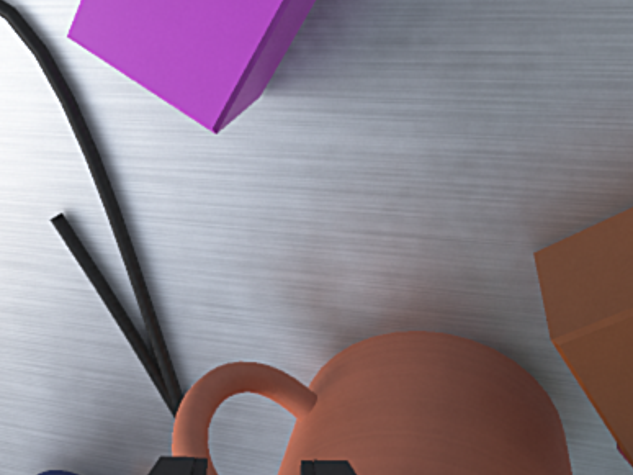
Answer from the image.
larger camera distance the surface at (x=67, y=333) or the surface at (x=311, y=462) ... the surface at (x=67, y=333)
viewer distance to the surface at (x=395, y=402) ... 19.9cm
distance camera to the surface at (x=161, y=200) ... 23.2cm
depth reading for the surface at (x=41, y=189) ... 23.9cm
